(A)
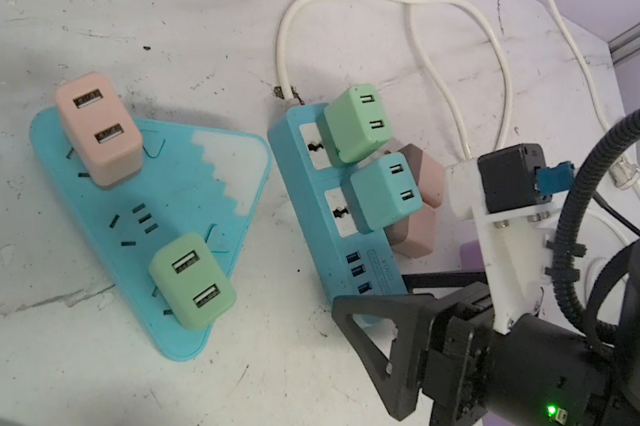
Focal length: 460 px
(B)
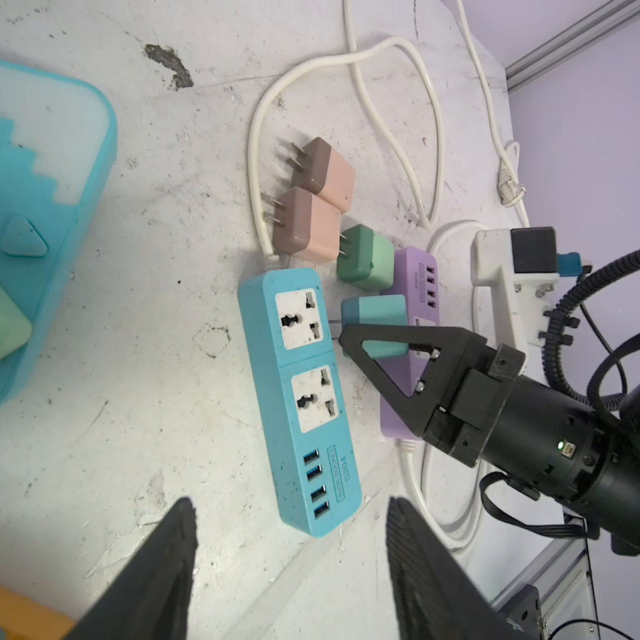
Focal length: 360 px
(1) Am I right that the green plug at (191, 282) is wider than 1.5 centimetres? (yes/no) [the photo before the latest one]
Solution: Yes
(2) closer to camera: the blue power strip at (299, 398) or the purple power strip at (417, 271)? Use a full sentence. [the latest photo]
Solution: Between the blue power strip at (299, 398) and the purple power strip at (417, 271), the lens is nearest to the blue power strip.
